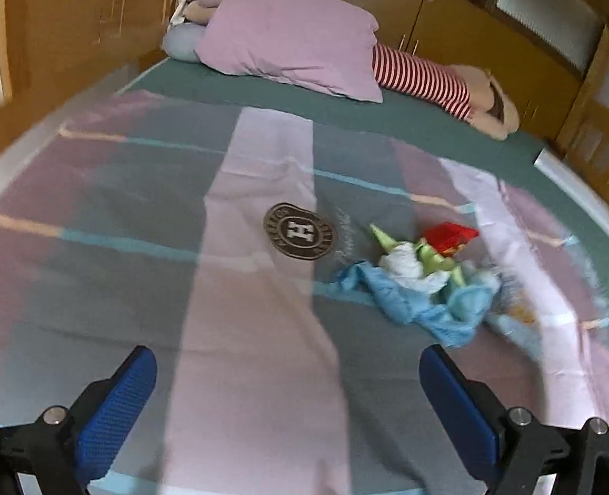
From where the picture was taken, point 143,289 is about 25.5 centimeters away.
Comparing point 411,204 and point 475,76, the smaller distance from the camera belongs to point 411,204.
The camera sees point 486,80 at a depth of 96.4 centimeters.
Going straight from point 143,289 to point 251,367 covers 11.6 centimeters.
